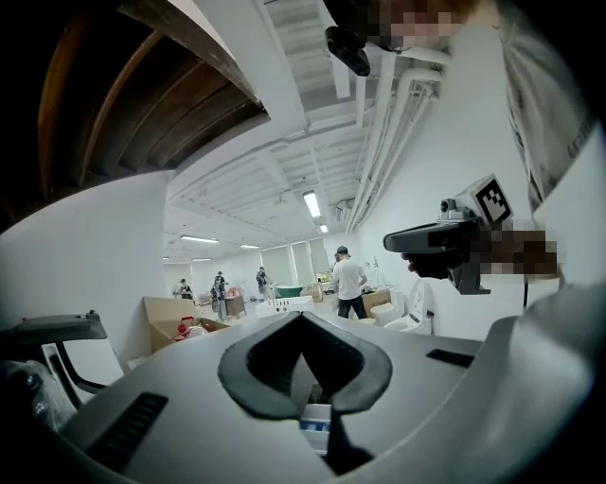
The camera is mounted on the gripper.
Operator: What's the range from the camera to the spot at (204, 184)? (Unit: metres)
Robot: Roughly 1.85m.
Operator: Distance from camera: which is greater, the spot at (390, 319) or the spot at (419, 285)?
Robot: The spot at (390, 319).
Operator: How far away from the viewer does the spot at (191, 279) sit? (Unit: metres)
Robot: Roughly 4.69m.
